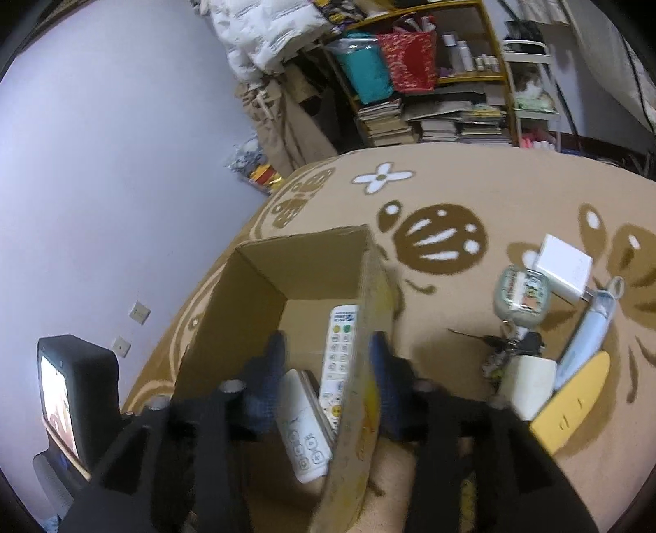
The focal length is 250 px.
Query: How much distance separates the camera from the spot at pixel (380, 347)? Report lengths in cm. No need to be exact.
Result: Depth: 11 centimeters.
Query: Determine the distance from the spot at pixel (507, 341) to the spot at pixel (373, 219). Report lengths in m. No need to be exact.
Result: That's roughly 0.24 meters.
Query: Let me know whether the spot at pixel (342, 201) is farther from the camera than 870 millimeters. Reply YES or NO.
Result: NO
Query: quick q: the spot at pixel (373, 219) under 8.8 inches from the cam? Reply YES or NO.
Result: NO
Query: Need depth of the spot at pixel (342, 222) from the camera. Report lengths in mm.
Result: Maybe 376 millimeters.
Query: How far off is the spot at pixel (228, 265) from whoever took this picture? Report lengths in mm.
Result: It's roughly 239 millimeters from the lens.
